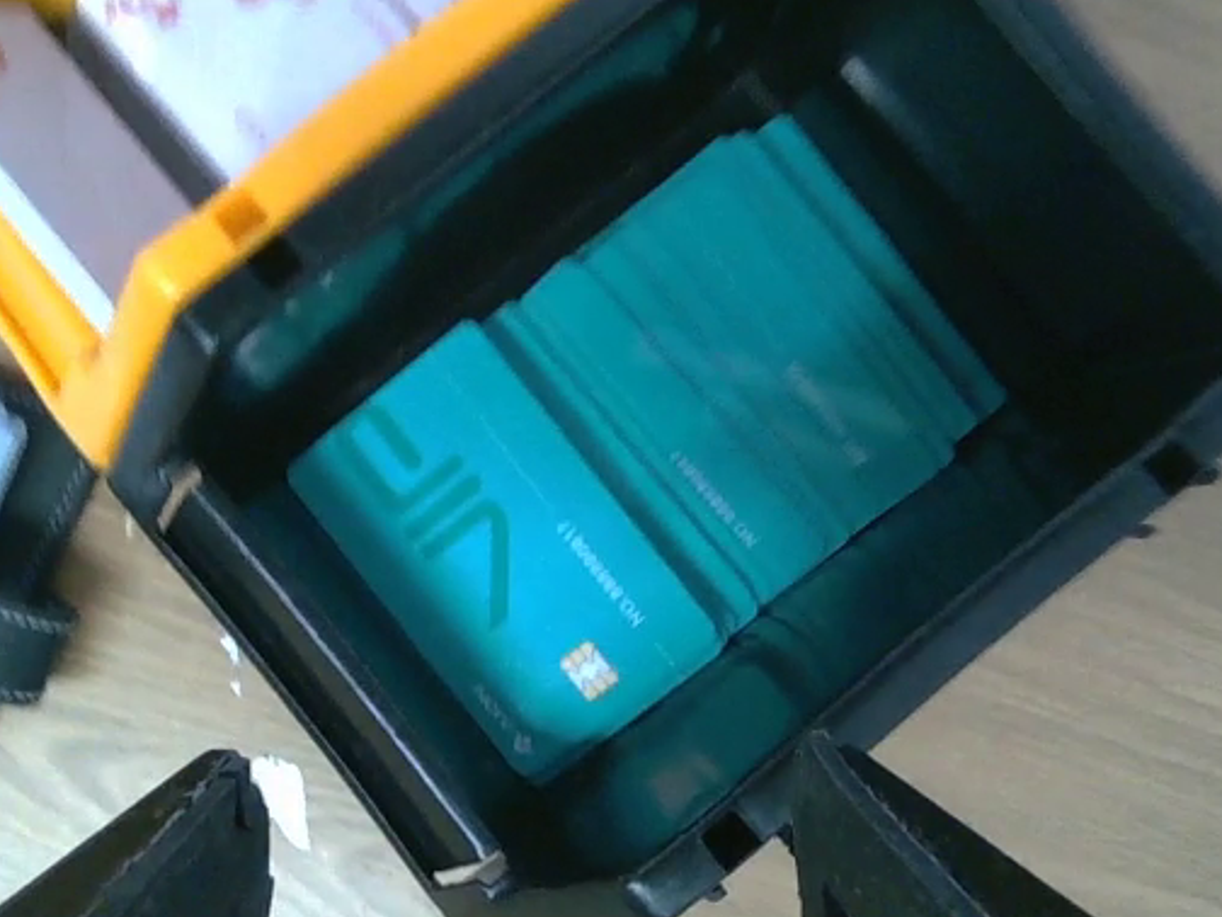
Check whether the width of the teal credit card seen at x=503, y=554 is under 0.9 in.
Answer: no
